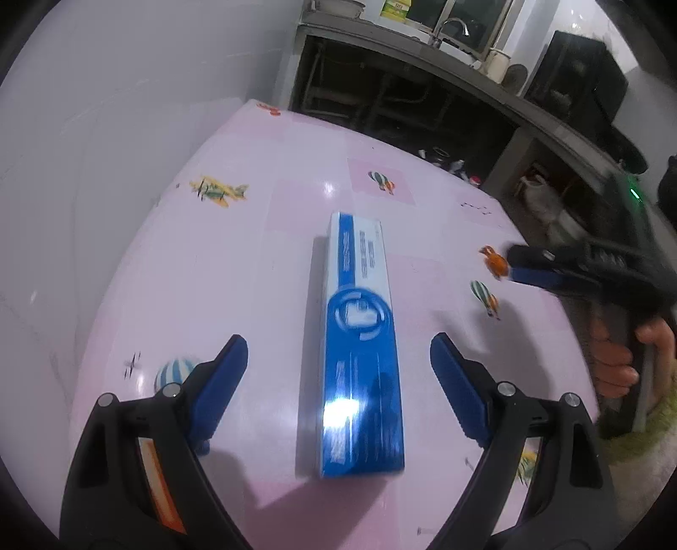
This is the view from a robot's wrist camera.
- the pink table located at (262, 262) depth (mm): 207
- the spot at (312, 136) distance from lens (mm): 401
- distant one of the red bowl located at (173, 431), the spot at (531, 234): not in view
